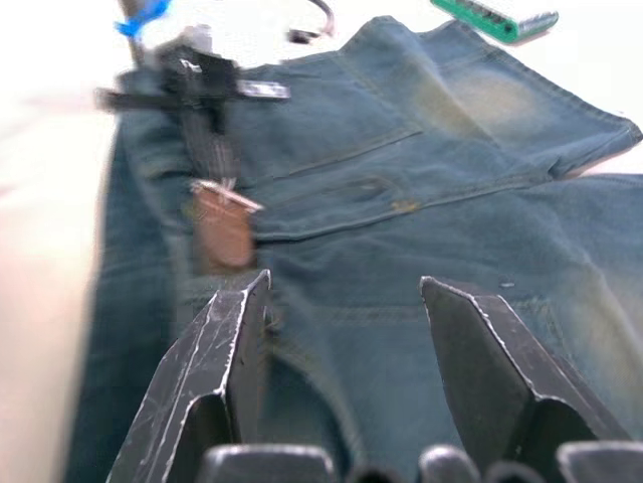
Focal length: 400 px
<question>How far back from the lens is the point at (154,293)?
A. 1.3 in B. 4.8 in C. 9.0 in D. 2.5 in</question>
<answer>C. 9.0 in</answer>
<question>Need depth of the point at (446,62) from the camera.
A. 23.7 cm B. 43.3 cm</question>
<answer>B. 43.3 cm</answer>
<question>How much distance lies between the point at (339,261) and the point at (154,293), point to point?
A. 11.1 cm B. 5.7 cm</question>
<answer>A. 11.1 cm</answer>
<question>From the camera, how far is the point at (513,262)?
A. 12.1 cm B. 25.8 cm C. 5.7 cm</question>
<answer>B. 25.8 cm</answer>
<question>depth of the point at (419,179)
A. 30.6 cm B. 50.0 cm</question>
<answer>A. 30.6 cm</answer>
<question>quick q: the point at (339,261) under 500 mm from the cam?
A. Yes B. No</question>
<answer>A. Yes</answer>
